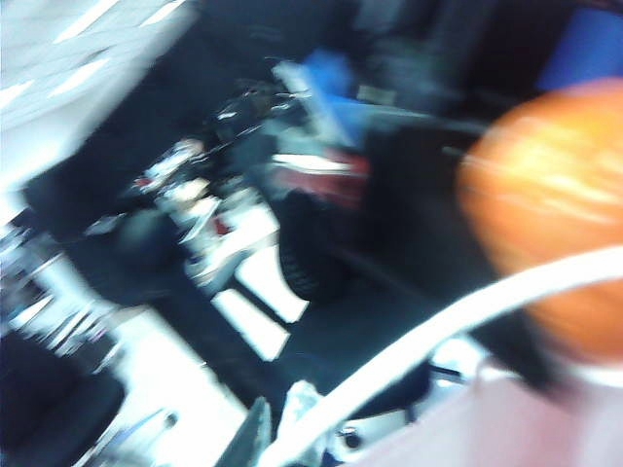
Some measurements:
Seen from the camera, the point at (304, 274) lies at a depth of 1.42 metres.
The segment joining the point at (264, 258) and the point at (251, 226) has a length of 0.91 metres.
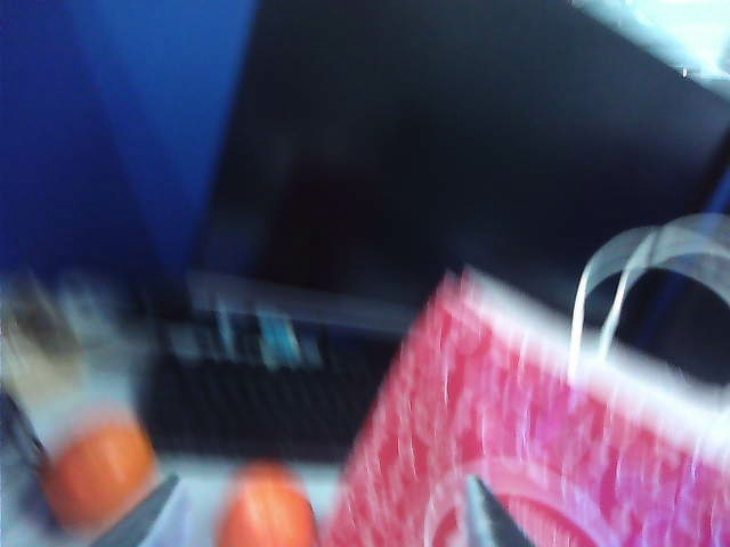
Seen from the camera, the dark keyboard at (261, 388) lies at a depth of 0.54 metres.
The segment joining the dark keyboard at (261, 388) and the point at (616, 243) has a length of 0.46 metres.
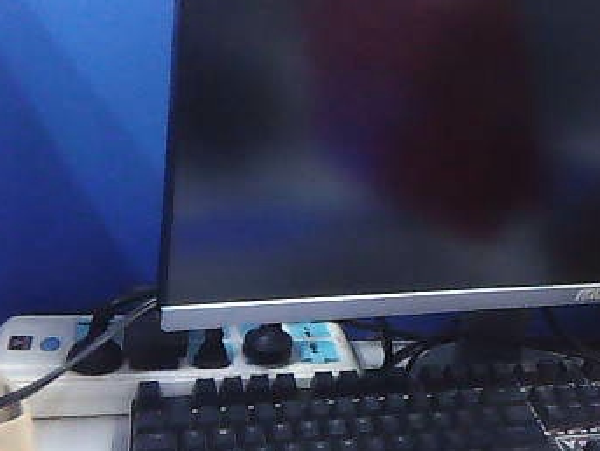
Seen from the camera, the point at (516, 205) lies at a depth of 0.53 metres.
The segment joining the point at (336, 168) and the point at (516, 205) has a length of 0.13 metres.
